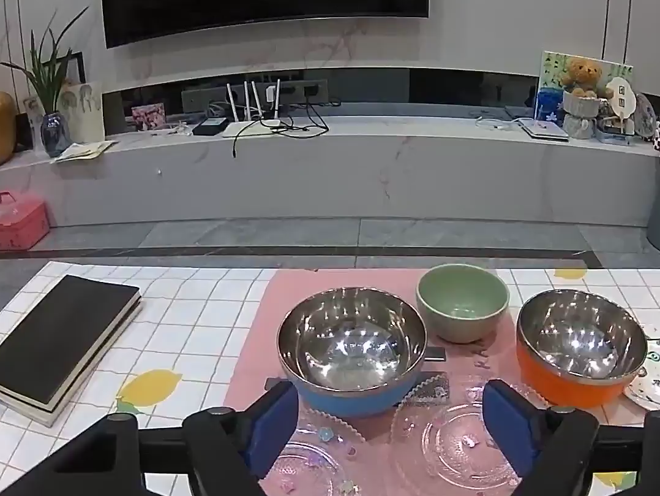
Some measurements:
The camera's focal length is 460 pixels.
Question: From the camera's view, to reach the orange steel-lined bowl at pixel (580, 347), which way must the small green bowl at pixel (462, 302) travel horizontally?
a: left
b: right
Answer: b: right

Question: Should the black book be moved right or left so that it lands in the horizontal middle of the photo?
a: left
b: right
Answer: b: right

Question: The location of the small green bowl at pixel (462, 302): how do I move the blue steel-lined bowl at pixel (352, 350) there, using the camera's left/right, up/down and forward/back?
a: 11.4cm to the right, 3.9cm up and 9.0cm forward
b: 11.4cm to the right, 3.9cm down and 9.0cm forward
c: 11.4cm to the left, 3.9cm up and 9.0cm forward
d: 11.4cm to the left, 3.9cm down and 9.0cm forward
Answer: a: 11.4cm to the right, 3.9cm up and 9.0cm forward

Question: width of the blue steel-lined bowl at pixel (352, 350) more than 30cm?
a: Yes
b: No
Answer: b: No

